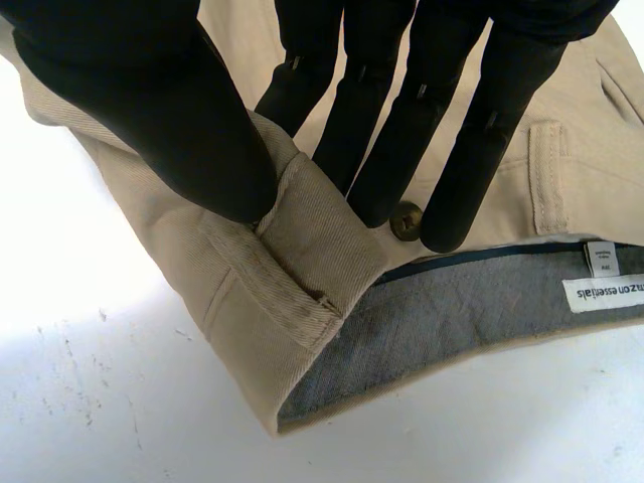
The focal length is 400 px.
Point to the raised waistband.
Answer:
[311, 252]

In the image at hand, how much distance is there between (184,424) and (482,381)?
13.4 centimetres

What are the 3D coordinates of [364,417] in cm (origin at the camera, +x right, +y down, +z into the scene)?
(2.0, 7.8, 17.3)

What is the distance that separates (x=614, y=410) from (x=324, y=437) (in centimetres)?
14.1

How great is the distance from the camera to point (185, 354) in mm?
169

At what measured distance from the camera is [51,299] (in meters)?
0.17

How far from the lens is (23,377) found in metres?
0.16

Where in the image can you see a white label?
(604, 292)

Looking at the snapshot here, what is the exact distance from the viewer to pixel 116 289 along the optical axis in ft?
0.56

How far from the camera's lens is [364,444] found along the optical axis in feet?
0.56

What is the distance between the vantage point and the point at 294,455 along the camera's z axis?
0.541 ft

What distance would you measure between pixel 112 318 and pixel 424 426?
144 mm

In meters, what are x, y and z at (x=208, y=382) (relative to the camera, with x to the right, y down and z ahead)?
(-0.046, 0.061, 0.167)

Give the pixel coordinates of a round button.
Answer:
(407, 220)

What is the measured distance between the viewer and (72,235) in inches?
6.89

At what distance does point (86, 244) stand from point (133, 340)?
4.8 centimetres

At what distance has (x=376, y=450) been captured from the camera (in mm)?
170
